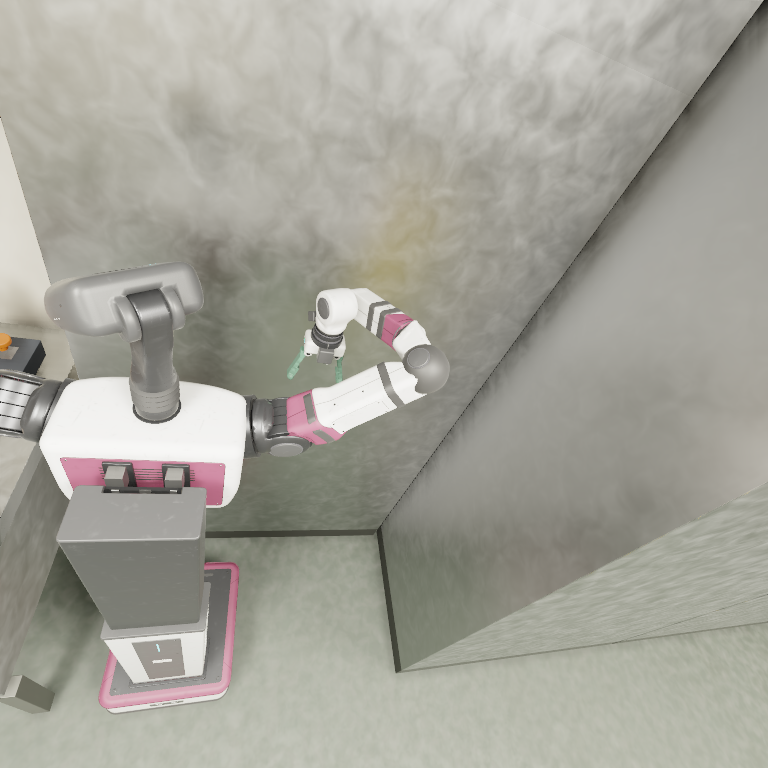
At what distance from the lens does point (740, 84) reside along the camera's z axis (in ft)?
2.31

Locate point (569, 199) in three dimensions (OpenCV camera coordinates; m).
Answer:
(0.394, -0.392, 0.876)

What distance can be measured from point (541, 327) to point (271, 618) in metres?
1.60

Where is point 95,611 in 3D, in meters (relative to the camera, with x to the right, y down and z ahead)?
(-1.110, 0.875, 1.585)

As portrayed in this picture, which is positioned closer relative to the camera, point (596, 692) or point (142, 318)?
point (142, 318)

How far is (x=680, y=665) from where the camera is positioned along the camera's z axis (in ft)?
7.23

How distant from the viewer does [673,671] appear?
85.35 inches

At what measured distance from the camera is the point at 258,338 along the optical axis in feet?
3.41

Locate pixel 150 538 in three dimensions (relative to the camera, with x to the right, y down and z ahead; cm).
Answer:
(-33.0, 21.9, 58.3)

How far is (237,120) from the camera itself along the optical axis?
0.68 m

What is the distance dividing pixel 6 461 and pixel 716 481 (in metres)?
1.49

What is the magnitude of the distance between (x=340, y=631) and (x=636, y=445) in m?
1.54

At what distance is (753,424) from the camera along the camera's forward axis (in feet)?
2.08

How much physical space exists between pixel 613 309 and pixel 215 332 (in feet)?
3.02

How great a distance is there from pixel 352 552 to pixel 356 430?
93.8cm

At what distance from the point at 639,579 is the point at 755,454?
534mm

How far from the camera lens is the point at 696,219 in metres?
0.75

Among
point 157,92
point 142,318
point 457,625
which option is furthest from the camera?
point 457,625

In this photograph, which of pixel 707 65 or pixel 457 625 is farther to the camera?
pixel 457 625

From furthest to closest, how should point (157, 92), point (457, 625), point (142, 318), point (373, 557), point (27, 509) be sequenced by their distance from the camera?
point (373, 557), point (457, 625), point (27, 509), point (157, 92), point (142, 318)

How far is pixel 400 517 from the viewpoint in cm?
188.3

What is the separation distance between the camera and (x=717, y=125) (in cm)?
73.1

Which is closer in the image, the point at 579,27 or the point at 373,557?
the point at 579,27
